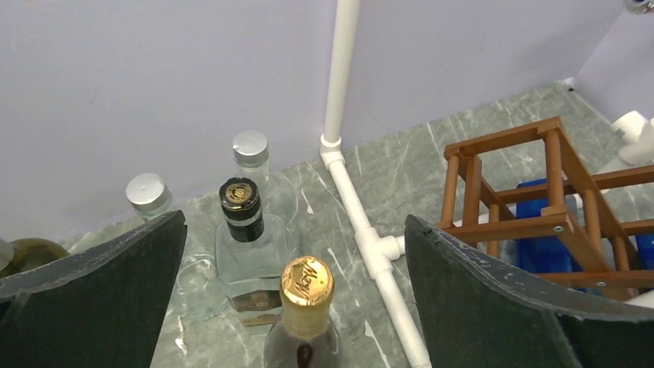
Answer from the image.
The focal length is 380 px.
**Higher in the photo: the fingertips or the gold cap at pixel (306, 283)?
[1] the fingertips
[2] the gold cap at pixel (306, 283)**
[1] the fingertips

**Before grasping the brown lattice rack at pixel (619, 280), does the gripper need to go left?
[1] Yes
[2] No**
[2] No

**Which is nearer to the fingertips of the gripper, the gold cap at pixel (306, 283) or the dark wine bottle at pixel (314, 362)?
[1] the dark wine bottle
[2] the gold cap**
[2] the gold cap

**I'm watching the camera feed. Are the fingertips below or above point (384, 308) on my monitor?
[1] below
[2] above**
[2] above

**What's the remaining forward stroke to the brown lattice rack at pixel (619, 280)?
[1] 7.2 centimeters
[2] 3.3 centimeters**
[1] 7.2 centimeters

